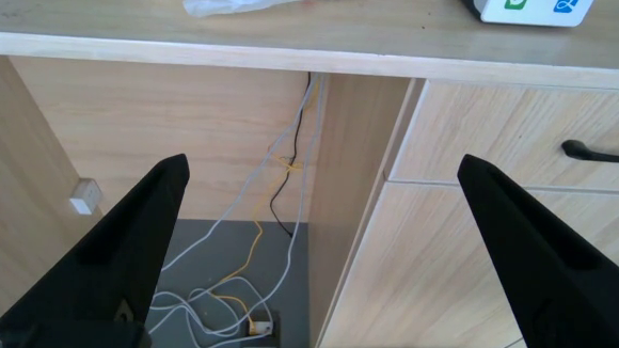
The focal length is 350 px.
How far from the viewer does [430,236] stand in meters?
0.46

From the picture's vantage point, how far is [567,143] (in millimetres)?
367

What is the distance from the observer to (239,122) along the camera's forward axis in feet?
3.03

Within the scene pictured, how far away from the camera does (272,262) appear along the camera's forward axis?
1.15m

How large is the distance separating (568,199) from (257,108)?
26.31 inches

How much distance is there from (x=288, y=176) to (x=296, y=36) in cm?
79.9

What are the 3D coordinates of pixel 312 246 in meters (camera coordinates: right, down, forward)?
(0.005, 0.218, 1.046)

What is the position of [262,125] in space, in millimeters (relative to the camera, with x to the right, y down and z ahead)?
(-129, -127, 932)

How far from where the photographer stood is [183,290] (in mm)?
1071

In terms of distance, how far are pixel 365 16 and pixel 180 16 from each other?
0.523ft

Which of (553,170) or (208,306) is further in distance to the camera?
(208,306)

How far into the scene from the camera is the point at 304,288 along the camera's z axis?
1.11 meters

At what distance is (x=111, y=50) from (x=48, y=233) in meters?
0.90

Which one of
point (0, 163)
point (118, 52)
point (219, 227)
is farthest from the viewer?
point (219, 227)

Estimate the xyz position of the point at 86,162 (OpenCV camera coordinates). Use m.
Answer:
(-0.675, -0.033, 1.033)

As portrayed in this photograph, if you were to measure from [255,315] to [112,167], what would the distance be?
0.63m

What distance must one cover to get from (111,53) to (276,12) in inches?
5.58

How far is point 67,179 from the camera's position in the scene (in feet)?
3.28

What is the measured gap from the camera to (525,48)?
29.9 centimetres

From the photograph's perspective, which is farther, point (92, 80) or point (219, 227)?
point (219, 227)

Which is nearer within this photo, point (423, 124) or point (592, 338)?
point (592, 338)

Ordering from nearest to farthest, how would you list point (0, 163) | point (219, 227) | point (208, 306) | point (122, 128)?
point (0, 163), point (122, 128), point (208, 306), point (219, 227)

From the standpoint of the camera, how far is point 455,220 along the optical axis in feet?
1.43
